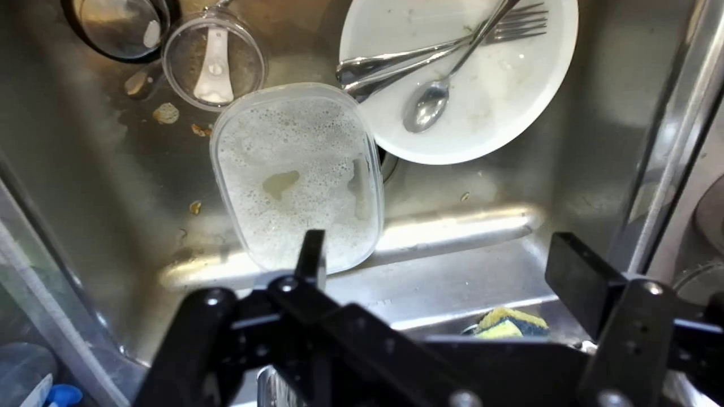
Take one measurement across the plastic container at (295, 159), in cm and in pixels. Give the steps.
Real span ≈ 15.3 cm
Opposite edges: (223, 197), (378, 163)
Apparent span = √((378 − 223)² + (197 − 163)²) = 159 px
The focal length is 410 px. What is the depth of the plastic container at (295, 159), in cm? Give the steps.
Distance = focal length × real span / apparent span = 410 × 15.3 / 159 = 39.5 cm
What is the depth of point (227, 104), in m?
0.388
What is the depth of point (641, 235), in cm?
38.9
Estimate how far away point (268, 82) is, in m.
0.389
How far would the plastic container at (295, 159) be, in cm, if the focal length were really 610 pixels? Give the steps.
Distance = focal length × real span / apparent span = 610 × 15.3 / 159 = 58.7 cm
